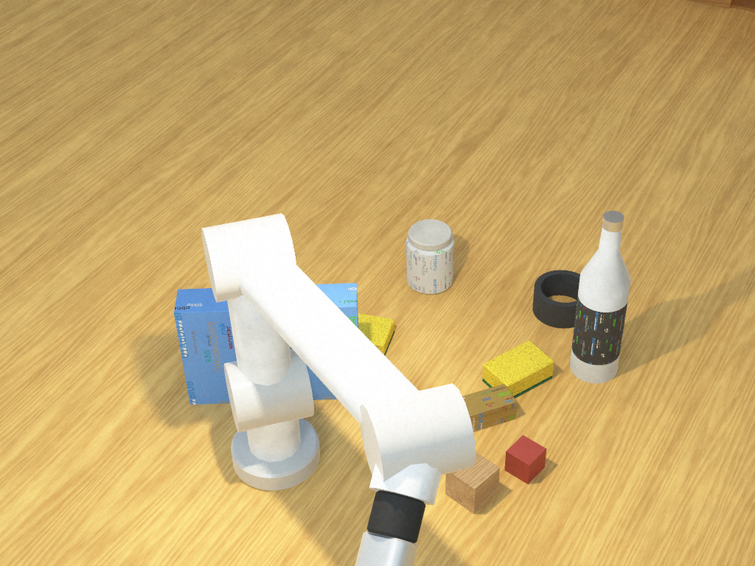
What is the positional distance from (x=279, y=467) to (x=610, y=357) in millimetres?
546

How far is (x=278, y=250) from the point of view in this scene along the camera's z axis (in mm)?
1482

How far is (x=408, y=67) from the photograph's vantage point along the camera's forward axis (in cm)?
263.1

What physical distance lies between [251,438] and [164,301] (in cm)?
44.3

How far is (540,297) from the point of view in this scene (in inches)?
75.46

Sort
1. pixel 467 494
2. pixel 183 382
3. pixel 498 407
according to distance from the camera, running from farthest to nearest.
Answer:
pixel 183 382 > pixel 498 407 > pixel 467 494

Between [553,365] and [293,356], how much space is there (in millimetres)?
449

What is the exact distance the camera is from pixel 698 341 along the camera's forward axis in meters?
1.90

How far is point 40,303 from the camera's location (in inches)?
79.09

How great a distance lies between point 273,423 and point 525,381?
1.392 feet

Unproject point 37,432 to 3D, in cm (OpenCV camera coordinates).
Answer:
(-52.6, 23.2, 176.8)

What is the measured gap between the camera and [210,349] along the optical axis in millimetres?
1734

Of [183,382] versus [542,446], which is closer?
[542,446]

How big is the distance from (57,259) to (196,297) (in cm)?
51.0

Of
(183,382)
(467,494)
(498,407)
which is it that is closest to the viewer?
(467,494)

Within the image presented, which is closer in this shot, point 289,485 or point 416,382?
point 289,485

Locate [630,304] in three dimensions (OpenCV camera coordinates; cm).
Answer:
(43.6, 3.6, 197.2)

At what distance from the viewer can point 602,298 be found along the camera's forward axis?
1.71 meters

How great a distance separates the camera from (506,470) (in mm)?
1684

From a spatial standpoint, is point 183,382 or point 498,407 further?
point 183,382

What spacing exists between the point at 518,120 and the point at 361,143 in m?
0.34

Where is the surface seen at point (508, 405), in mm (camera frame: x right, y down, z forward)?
(199, 187, 1741)

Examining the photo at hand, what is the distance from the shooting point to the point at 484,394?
1756 mm
